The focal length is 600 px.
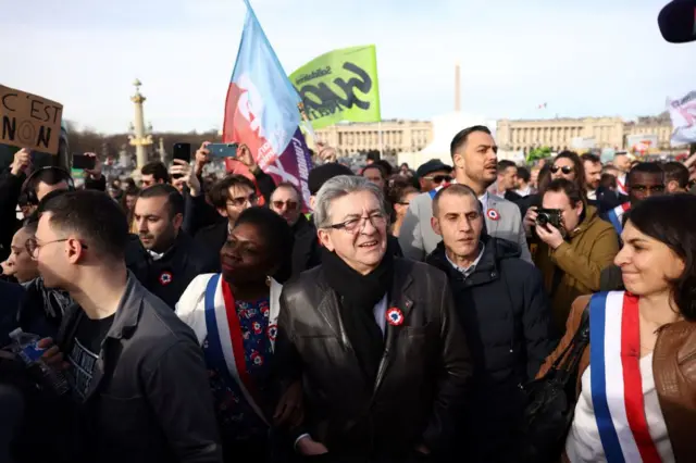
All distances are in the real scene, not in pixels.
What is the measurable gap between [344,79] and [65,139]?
3.24 m

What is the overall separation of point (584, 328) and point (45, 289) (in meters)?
2.34

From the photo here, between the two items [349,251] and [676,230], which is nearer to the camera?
[676,230]

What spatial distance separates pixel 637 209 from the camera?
2.18 metres

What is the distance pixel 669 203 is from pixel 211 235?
10.9 feet

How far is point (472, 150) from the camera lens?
13.3ft

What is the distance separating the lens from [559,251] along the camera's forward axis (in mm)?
3576

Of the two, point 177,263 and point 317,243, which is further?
point 317,243

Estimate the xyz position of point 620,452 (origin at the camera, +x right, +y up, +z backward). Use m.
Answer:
(0.94, -0.76, -2.06)

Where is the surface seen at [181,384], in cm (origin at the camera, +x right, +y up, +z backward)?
(-52, -48, -188)

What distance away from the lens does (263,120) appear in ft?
20.8

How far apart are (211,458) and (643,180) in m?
4.60

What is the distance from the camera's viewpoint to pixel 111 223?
6.84 ft

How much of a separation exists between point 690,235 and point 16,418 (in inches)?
84.9

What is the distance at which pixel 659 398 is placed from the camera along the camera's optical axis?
1943mm

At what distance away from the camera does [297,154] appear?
21.7 feet

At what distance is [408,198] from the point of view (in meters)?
5.37

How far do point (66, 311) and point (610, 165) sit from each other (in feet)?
40.0

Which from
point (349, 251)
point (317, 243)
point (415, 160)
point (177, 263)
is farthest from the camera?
point (415, 160)

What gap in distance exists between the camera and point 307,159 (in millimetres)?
6742

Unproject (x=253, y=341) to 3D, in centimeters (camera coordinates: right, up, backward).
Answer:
(-42, -49, -267)

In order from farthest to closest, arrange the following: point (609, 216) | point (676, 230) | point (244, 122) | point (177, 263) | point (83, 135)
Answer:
point (83, 135), point (244, 122), point (609, 216), point (177, 263), point (676, 230)

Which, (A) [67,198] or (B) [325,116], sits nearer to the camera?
(A) [67,198]
